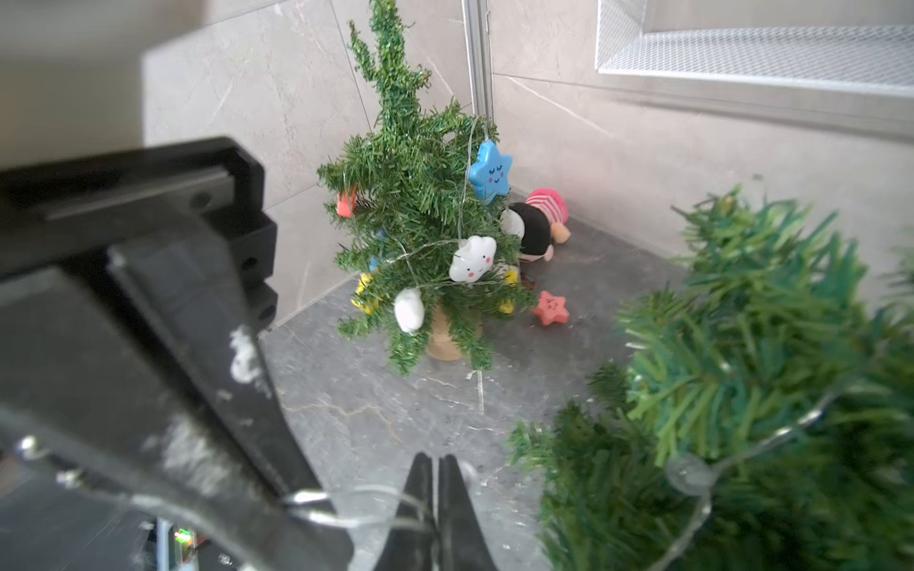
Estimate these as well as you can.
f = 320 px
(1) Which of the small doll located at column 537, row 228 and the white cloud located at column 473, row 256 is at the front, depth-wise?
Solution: white cloud
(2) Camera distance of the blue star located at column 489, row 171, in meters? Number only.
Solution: 0.330
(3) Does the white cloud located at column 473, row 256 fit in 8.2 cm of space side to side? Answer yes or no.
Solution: yes
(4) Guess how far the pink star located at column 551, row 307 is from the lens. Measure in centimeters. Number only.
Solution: 51.0
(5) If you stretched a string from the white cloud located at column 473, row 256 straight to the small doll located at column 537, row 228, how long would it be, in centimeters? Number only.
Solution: 30.2
